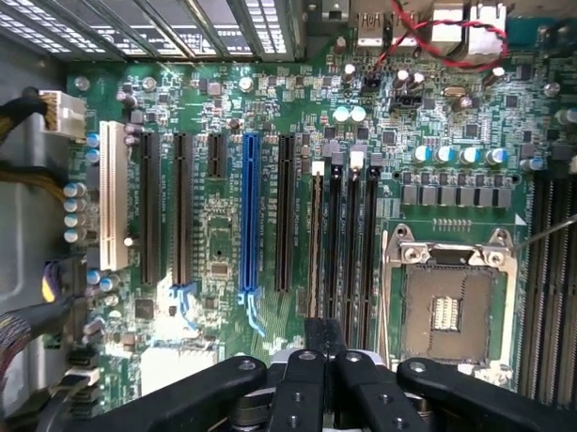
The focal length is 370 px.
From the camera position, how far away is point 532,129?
20.5 centimetres

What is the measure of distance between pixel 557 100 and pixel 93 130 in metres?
0.267

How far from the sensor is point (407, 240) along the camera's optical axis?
0.694 ft

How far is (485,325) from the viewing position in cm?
21.2

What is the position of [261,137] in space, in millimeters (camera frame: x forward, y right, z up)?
(217, -16, 46)

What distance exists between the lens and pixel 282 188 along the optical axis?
20.8 centimetres

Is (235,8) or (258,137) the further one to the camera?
(258,137)

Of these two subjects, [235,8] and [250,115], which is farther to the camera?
[250,115]

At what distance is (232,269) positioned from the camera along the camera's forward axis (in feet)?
0.730

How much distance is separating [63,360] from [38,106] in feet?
0.499

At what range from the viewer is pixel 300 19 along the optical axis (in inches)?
7.00

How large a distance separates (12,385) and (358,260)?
0.675 ft

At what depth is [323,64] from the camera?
0.212 m

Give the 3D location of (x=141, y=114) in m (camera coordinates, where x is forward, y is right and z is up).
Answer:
(0.220, -0.087, 0.060)

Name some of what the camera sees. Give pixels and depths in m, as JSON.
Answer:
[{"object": "thin brownish strip", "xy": [316, 240], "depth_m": 0.214}, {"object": "white socket", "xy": [112, 195], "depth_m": 0.211}, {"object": "square metal-framed processor socket", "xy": [451, 309], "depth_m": 0.213}, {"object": "blue socket", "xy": [250, 215], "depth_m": 0.214}]

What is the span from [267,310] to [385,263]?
0.077m

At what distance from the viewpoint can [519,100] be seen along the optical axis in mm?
204

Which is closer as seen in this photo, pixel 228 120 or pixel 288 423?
pixel 288 423
